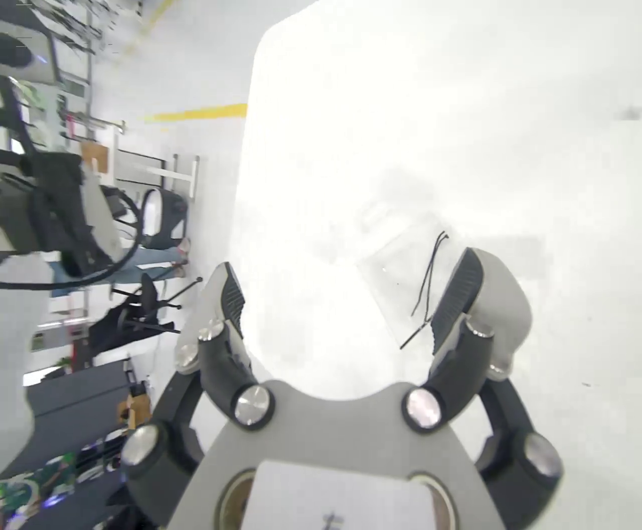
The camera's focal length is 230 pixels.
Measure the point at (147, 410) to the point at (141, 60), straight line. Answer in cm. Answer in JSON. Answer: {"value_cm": 524.9}
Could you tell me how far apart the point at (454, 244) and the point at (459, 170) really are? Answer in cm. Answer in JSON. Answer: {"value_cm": 6.9}
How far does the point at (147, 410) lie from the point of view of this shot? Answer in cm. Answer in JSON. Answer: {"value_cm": 306.5}
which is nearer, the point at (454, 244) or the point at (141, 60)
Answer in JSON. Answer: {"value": "point at (454, 244)"}
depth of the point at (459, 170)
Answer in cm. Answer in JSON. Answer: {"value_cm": 20.6}
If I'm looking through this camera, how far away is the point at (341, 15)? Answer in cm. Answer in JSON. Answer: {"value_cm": 29.5}
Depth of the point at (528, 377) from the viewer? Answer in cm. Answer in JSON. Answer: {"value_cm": 17.5}
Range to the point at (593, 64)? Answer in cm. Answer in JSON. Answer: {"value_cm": 15.3}
